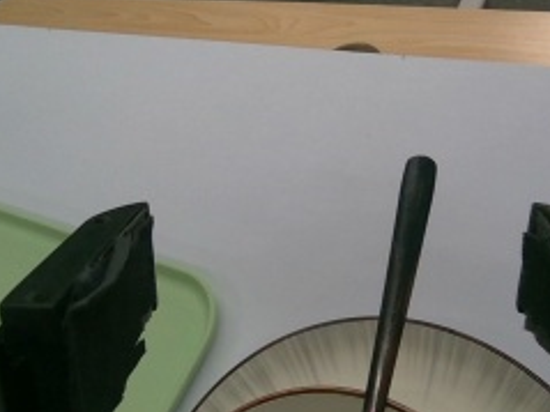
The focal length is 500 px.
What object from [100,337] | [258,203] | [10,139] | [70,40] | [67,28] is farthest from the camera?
[67,28]

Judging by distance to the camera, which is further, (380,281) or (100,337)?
(380,281)

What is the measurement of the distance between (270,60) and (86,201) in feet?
0.611

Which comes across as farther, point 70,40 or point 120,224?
point 70,40

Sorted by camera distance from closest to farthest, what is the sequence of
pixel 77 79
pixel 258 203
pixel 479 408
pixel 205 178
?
pixel 479 408, pixel 258 203, pixel 205 178, pixel 77 79

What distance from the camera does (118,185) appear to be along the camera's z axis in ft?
1.217

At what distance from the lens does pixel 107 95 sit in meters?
0.448

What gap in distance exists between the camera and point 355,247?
290 mm

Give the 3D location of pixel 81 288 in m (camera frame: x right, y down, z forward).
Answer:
(-0.027, 0.012, 0.072)

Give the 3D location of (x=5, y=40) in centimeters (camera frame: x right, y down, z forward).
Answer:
(-29.7, -18.4, 56.1)

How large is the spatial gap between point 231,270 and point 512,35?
30.1cm

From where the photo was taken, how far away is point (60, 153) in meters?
0.412

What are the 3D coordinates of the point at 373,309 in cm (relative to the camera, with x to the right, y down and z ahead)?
(5.3, 5.5, 26.4)

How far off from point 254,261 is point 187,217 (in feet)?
0.205

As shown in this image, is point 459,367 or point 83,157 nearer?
point 459,367

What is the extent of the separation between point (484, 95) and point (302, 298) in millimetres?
192

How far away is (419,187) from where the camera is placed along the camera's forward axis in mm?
153

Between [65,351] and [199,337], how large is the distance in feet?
0.705

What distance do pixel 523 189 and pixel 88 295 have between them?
0.276 m

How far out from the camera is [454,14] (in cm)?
43.6

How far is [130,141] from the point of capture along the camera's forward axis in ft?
1.309

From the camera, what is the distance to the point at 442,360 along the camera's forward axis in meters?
0.216

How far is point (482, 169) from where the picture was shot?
11.93 inches
